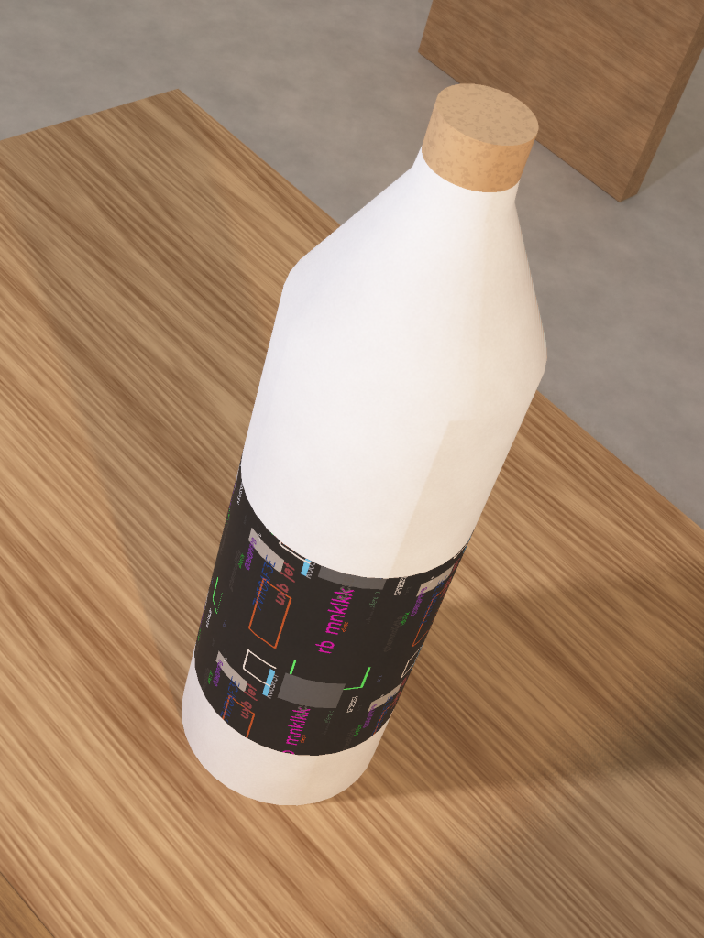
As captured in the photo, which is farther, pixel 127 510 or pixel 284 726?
pixel 127 510

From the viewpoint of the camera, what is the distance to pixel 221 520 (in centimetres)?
68.0

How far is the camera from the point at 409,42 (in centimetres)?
225.9

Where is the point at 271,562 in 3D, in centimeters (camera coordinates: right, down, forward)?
(-2.8, 3.3, 48.3)

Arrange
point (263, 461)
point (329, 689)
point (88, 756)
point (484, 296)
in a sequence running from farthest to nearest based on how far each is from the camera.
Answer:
point (88, 756)
point (329, 689)
point (263, 461)
point (484, 296)

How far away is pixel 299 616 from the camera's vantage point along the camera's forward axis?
0.492 metres

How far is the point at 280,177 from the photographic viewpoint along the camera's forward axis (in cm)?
88.6

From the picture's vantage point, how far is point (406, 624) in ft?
1.647

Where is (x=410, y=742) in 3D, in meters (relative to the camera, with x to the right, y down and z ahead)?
(0.026, 0.121, 0.617)

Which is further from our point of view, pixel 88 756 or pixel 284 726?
pixel 88 756

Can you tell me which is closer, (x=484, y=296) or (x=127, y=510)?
(x=484, y=296)

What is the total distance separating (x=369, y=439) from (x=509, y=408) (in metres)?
0.044

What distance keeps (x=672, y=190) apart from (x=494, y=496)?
59.97 inches

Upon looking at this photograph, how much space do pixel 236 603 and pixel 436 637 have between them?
17.3cm

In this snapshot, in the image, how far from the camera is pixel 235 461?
2.325 feet

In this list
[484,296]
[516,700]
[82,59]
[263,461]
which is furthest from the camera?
[82,59]

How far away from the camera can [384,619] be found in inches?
19.38

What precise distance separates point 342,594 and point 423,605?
0.118ft

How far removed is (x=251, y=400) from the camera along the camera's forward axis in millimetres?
741

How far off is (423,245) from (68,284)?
0.412 meters

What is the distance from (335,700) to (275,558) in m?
0.076

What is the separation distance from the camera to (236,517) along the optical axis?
0.497 metres

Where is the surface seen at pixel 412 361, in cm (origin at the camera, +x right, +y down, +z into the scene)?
(1.8, -3.2, 41.1)
